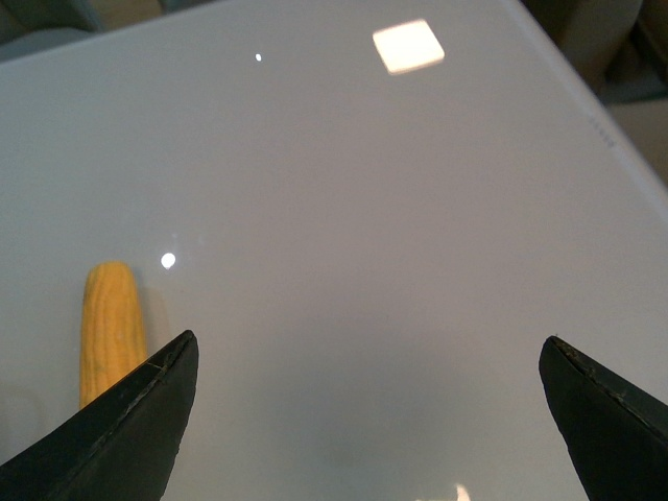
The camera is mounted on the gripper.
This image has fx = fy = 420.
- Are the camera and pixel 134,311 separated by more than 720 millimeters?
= no
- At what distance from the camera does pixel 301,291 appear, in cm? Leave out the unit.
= 39.3
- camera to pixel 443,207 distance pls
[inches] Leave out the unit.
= 16.7
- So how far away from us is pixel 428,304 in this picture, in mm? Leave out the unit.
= 373
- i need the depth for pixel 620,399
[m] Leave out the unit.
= 0.076
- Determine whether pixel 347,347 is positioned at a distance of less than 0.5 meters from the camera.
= yes
